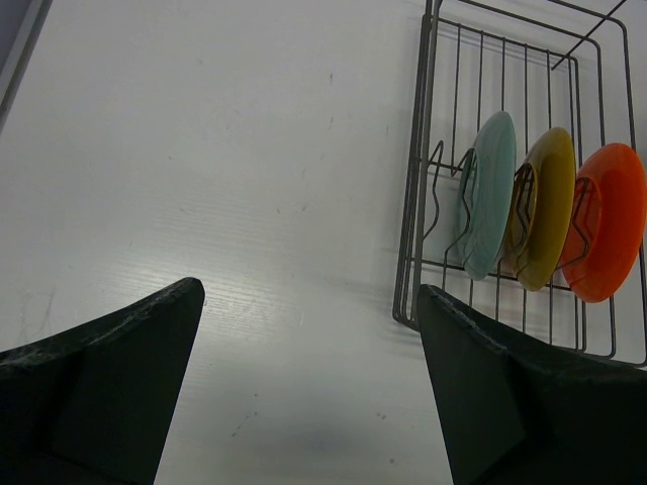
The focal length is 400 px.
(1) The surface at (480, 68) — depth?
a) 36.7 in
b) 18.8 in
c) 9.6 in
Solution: b
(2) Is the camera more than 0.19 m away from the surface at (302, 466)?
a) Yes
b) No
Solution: a
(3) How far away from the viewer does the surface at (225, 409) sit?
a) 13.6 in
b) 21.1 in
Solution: a
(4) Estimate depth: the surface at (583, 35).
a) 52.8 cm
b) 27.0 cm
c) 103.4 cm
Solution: a
